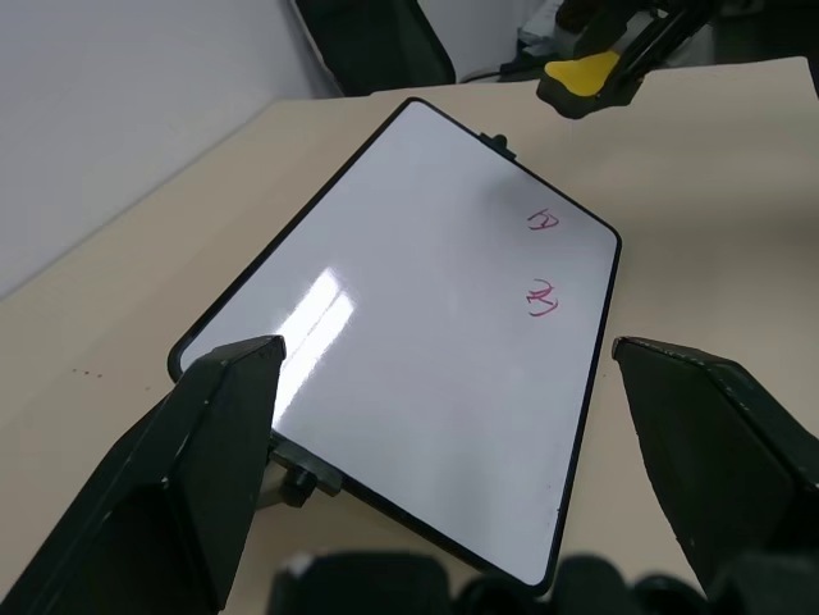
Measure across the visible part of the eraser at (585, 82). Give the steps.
Real span ≈ 2.2 cm
Edge pixels: (581, 60), (588, 96)
Span in the image = √((588 - 581)² + (96 - 60)²) = 37 px
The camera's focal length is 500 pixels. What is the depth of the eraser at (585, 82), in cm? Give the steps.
Distance = focal length · real span / span in the image = 500 · 2.2 / 37 = 29.7 cm
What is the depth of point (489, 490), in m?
0.246
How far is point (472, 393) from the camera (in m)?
0.275
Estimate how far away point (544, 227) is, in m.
0.375
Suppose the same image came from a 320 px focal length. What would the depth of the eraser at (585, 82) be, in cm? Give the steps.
Distance = focal length · real span / span in the image = 320 · 2.2 / 37 = 19.0 cm
